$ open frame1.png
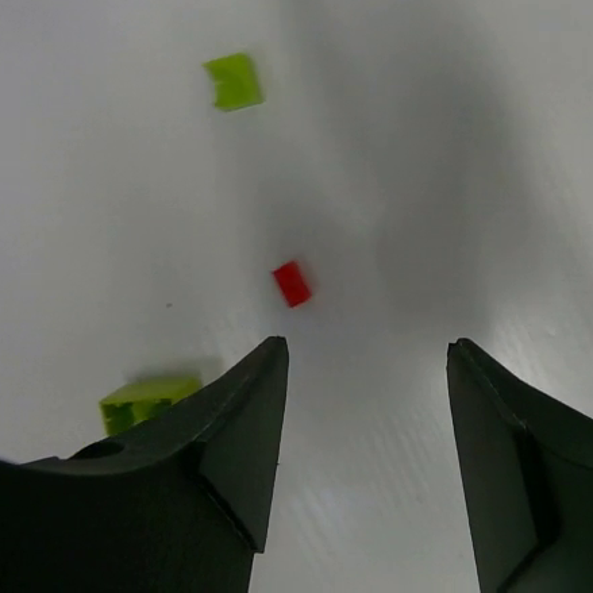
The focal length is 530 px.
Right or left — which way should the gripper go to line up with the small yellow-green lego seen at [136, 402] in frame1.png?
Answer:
Left
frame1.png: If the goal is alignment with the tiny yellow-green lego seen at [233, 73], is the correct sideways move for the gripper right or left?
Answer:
Left
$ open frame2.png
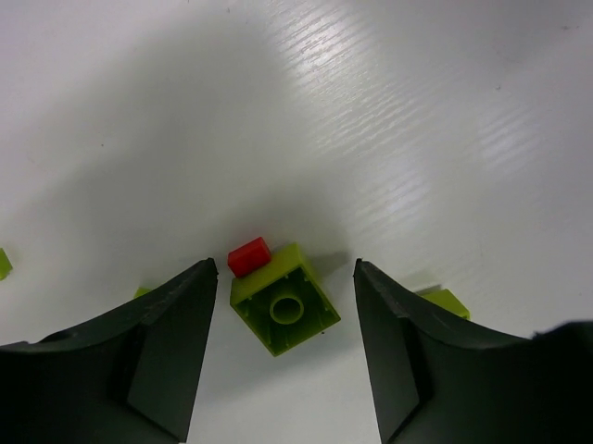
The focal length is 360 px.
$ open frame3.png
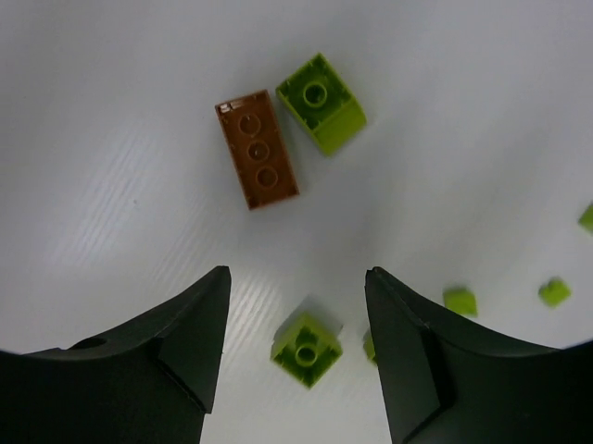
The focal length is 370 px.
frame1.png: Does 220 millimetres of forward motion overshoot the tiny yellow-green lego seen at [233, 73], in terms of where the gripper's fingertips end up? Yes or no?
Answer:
Yes
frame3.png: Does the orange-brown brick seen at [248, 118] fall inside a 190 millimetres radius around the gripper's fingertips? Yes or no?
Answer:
Yes
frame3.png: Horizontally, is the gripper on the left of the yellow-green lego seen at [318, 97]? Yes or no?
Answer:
Yes
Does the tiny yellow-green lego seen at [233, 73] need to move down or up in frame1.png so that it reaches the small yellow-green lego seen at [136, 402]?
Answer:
Down
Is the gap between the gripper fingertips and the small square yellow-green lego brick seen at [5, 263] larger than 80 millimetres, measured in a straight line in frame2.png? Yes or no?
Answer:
Yes
